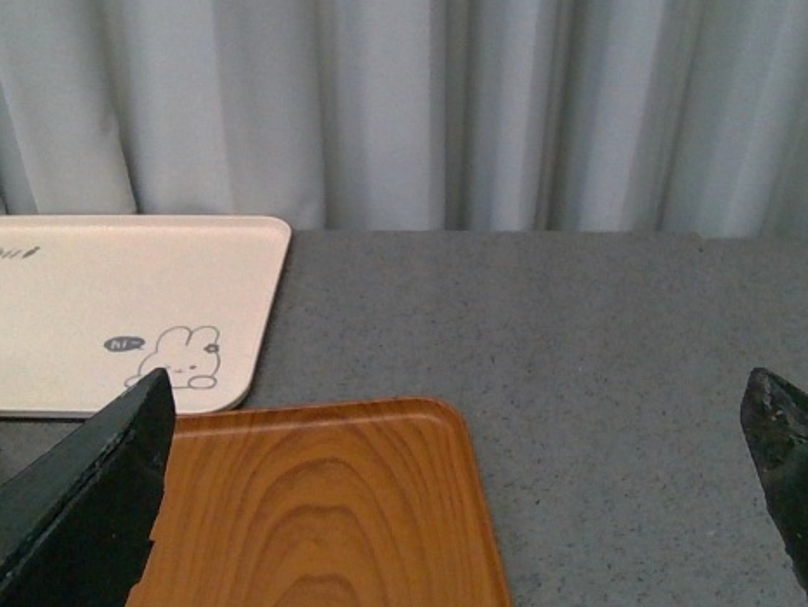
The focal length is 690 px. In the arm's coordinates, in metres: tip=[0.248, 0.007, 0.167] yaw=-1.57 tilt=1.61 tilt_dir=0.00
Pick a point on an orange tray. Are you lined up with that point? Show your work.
Orange tray: pixel (311, 521)
Spot straight below the gripper: below the image
Offset right in the image ≈ -0.061 m
Offset up in the image ≈ 0.201 m
Image right, in the arm's axes = (cos(yaw), sin(yaw)) = (cos(-1.57), sin(-1.57)) = (0.001, -1.000)
Image up, in the arm's axes = (-sin(yaw), cos(yaw)) = (1.000, 0.001)
Move = offset right × image right + offset up × image up = -0.061 × (0.001, -1.000) + 0.201 × (1.000, 0.001) = (0.201, 0.061) m
Target = tip + move = (0.248, 0.007) + (0.201, 0.061) = (0.449, 0.068) m
Length of the move = √(0.201² + 0.061²) = 0.210 m
Lined up (within 0.02 m)? 0.210 ≥ 0.02, so no
